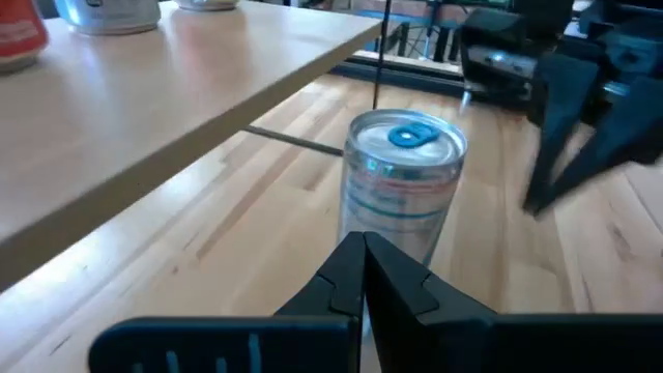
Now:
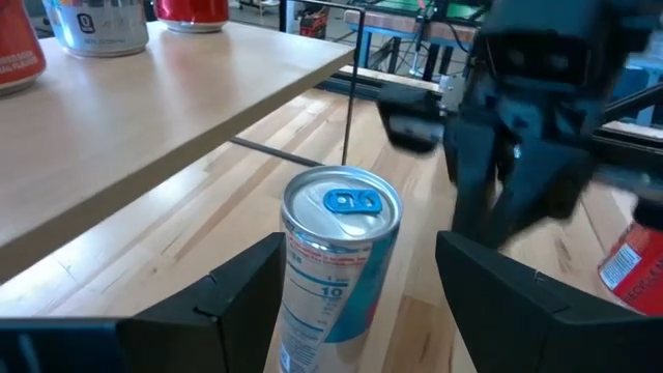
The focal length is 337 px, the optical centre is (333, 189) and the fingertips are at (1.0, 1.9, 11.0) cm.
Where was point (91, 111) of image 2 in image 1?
[99, 90]
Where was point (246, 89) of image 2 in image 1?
[268, 65]
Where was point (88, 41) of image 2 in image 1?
[95, 16]
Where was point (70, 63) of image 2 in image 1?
[76, 41]
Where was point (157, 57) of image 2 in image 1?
[170, 34]
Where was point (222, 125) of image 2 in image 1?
[246, 103]
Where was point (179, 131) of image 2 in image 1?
[198, 109]
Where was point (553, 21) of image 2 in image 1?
out of view
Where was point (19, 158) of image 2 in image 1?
[18, 138]
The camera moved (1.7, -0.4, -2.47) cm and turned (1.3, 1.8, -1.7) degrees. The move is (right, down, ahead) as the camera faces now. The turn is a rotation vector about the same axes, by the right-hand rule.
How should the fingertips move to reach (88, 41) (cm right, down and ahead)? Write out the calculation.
In image 1: (95, 16)
Lens distortion: small
Corrected for the turn = (95, 16) rotated by (-1.3, -1.8, 1.7) degrees = (87, 15)
Parallax in y = 15 - 41 = -26 px
Pixels from centre = 15 - 189 = -174 px
Depth = (focal length * move down - pixels from centre * move ahead) / parallax = (337 * (-0.4) - (-174) * (-2.47)) / (-26) = (-134.8 - 429.78) / (-26) = -564.58 / (-26) = 21.7 cm
Right of the camera ~ -16.1 cm
Down from the camera ~ -9.7 cm
From the fingertips = (right, down, depth) - fingertips = (-16.1, -9.7, 21.7) - (1.0, 1.9, 11.0) = (-17.1, -11.6, 10.7) cm
Between the fingers? no
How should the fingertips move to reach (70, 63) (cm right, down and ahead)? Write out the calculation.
In image 1: (76, 41)
Lens distortion: small
Corrected for the turn = (76, 41) rotated by (-1.3, -1.8, 1.7) degrees = (66, 39)
Parallax in y = 39 - 63 = -24 px
Pixels from centre = 39 - 189 = -150 px
Depth = (focal length * move down - pixels from centre * move ahead) / parallax = (337 * (-0.4) - (-150) * (-2.47)) / (-24) = (-134.8 - 370.5) / (-24) = -505.3 / (-24) = 21.1 cm
Right of the camera ~ -16.7 cm
Down from the camera ~ -8.0 cm
From the fingertips = (right, down, depth) - fingertips = (-16.7, -8.0, 21.1) - (1.0, 1.9, 11.0) = (-17.7, -9.9, 10.1) cm
Between the fingers? no
